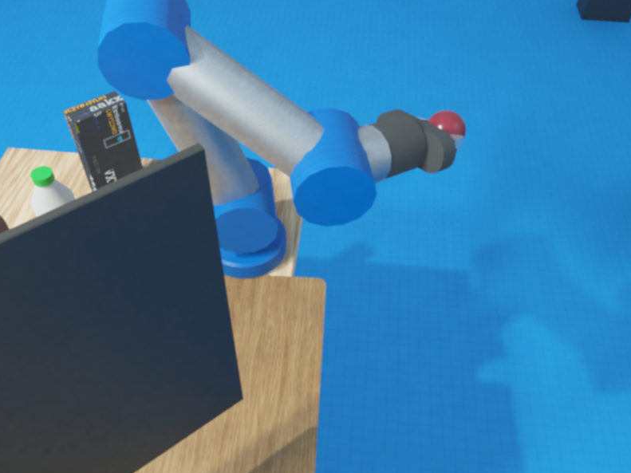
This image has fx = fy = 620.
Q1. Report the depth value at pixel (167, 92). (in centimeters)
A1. 71.6

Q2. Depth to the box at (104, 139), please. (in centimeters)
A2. 98.4

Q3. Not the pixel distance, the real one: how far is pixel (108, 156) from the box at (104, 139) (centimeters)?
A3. 3.6

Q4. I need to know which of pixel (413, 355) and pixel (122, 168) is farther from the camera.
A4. pixel (413, 355)

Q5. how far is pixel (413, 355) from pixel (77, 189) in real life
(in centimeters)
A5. 107.2

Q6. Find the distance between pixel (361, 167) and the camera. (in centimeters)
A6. 70.7

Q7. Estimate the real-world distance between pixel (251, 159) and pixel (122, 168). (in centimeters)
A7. 24.7

